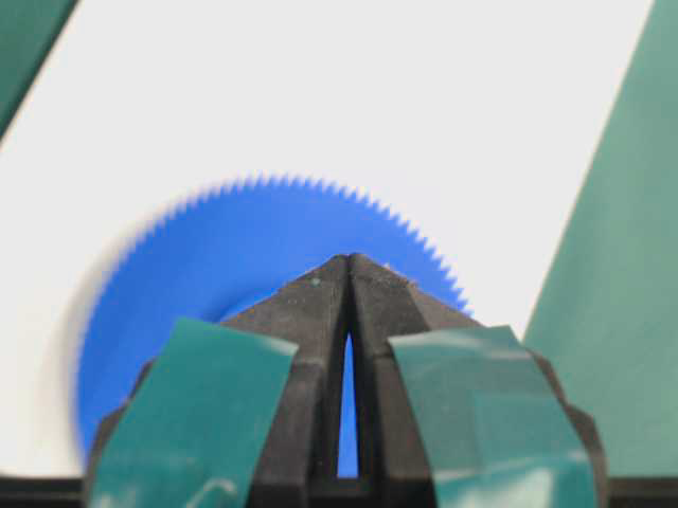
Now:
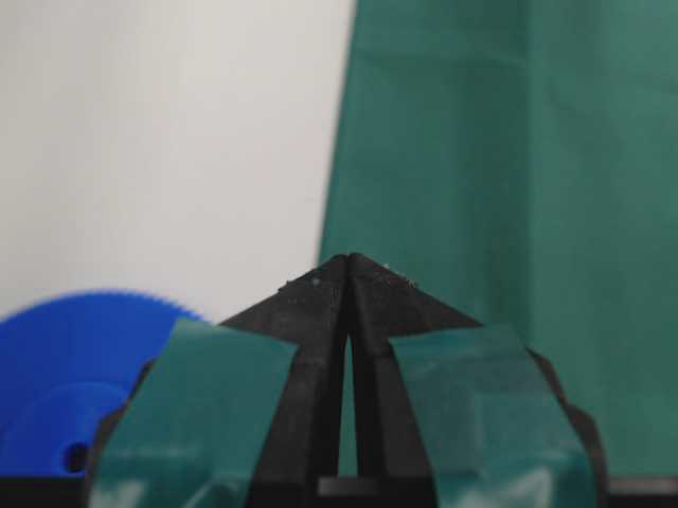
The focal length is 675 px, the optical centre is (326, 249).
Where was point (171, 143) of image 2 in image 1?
[443, 16]
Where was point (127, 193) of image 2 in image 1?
[380, 69]
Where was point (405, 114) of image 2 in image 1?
out of view
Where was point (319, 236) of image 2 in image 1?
[587, 182]
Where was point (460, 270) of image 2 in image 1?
out of view
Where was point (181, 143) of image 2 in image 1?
[456, 19]
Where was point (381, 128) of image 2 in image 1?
out of view
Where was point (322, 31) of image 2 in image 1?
out of view
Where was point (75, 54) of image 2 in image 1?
out of view
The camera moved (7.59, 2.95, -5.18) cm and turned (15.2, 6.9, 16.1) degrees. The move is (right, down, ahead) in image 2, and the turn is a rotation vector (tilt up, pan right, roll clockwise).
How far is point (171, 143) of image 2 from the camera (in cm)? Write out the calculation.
Same point in image 1: (443, 16)
Lens distortion: small
Without the rotation = (443, 16) rotated by (-15.2, -6.9, -16.1) degrees = (317, 192)
Disparity in x = 317 - 171 = 146 px
Pixels from centre = 317 - 326 = -9 px
Depth = (focal length × move right - pixels from centre × move ahead) / disparity = (675 × 7.59 - (-9) × (-5.18)) / 146 = (5123.25 - 46.62) / 146 = 5076.63 / 146 = 34.8 cm
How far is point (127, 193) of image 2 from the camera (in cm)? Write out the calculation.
Same point in image 1: (380, 69)
Lens distortion: small
Without the rotation = (380, 69) rotated by (-15.2, -6.9, -16.1) degrees = (273, 254)
Disparity in x = 273 - 127 = 146 px
Pixels from centre = 273 - 326 = -53 px
Depth = (focal length × move right - pixels from centre × move ahead) / disparity = (675 × 7.59 - (-53) × (-5.18)) / 146 = (5123.25 - 274.54) / 146 = 4848.71 / 146 = 33.2 cm
